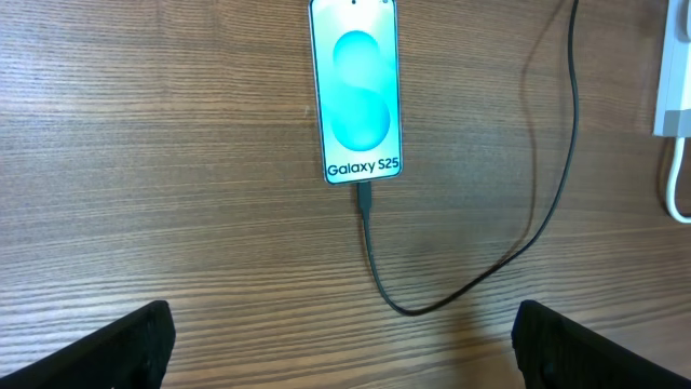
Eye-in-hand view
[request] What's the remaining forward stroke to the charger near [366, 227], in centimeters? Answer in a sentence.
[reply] Counting only the direction the gripper points, the charger near [366, 227] is ahead of the jaw tips by 20.5 cm.
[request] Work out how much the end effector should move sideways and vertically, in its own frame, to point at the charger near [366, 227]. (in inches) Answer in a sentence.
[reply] To line the gripper up with the charger near [366, 227] in its own frame, it should move 0.7 in to the right and 3.8 in down.
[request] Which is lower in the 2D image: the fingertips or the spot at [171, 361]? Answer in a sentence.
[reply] The spot at [171, 361] is lower in the 2D image.
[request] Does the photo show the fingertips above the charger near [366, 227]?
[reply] No.
